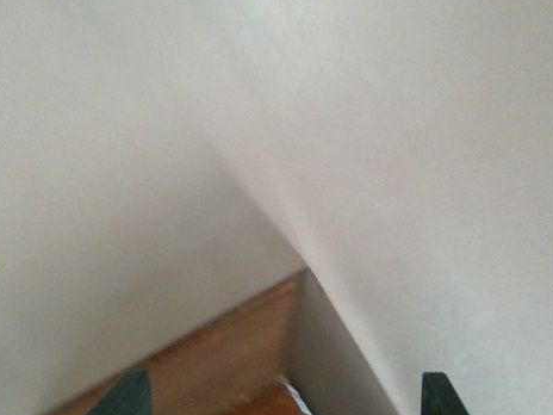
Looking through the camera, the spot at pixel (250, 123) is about 0.43 metres away.
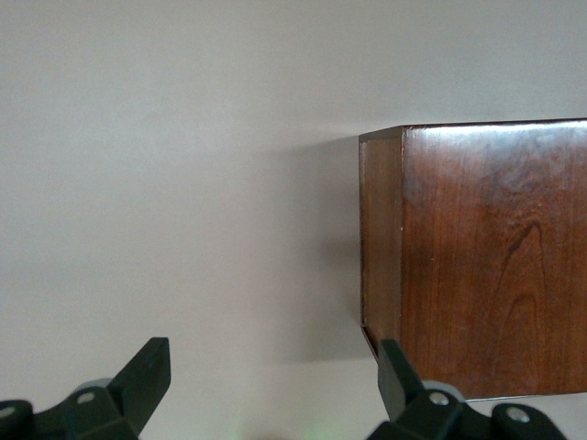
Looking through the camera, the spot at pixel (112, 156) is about 0.57 metres away.
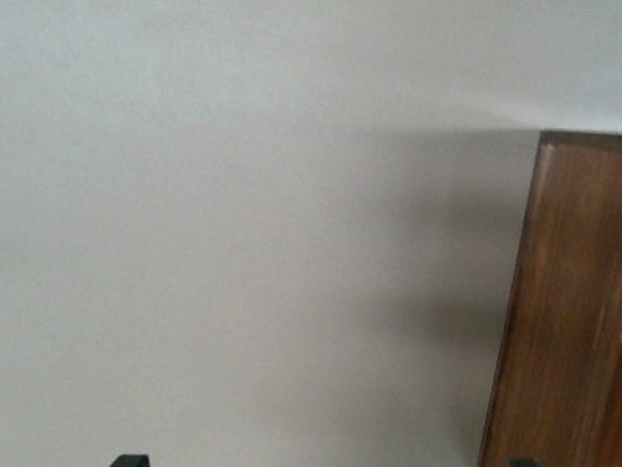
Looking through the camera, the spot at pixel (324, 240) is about 0.54 metres away.
